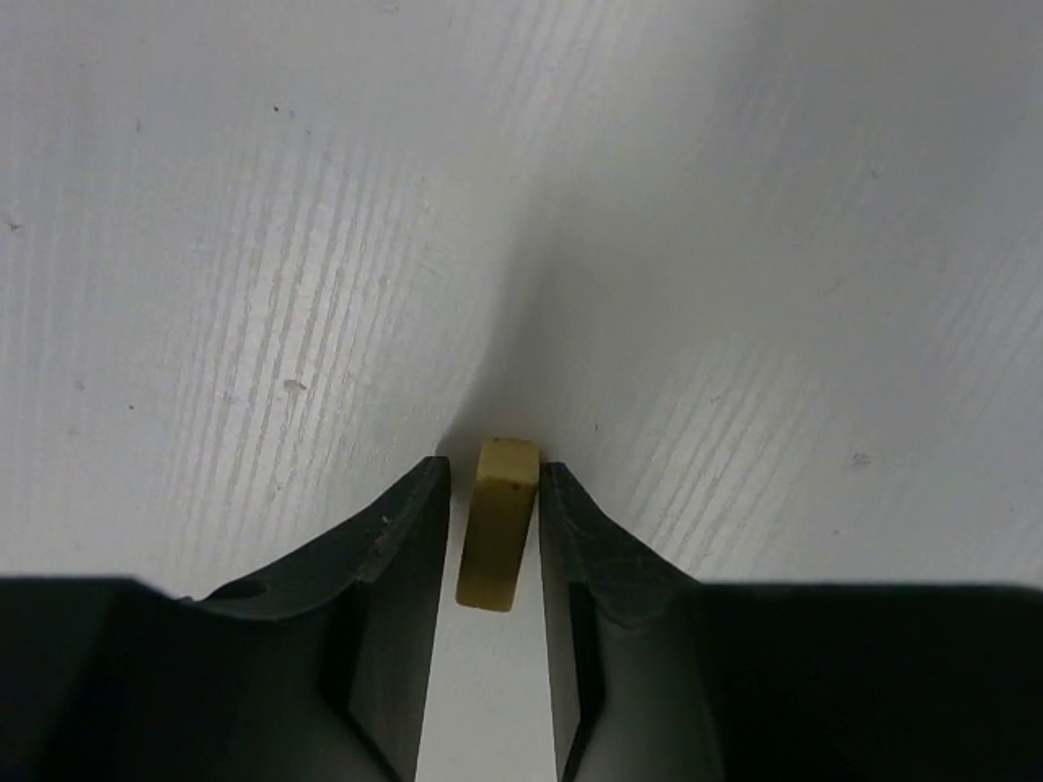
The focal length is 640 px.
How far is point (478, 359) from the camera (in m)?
0.140
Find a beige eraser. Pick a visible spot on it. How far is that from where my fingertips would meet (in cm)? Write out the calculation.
Where the fingertips would meet: pixel (491, 473), depth ~ 14.9 cm
Beige eraser: pixel (509, 463), depth ~ 13.4 cm
Ahead = object depth - fingertip depth = 13.4 - 14.9 = -1.5 cm
Right of the fingertips ~ 0.4 cm
Down from the fingertips ~ -0.4 cm
Distance = sqrt(ahead**2 + right**2 + down**2) = sqrt((-1.5)**2 + 0.4**2 + (-0.4)**2) = 1.6 cm
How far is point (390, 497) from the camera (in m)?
0.116
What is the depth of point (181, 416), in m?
0.145
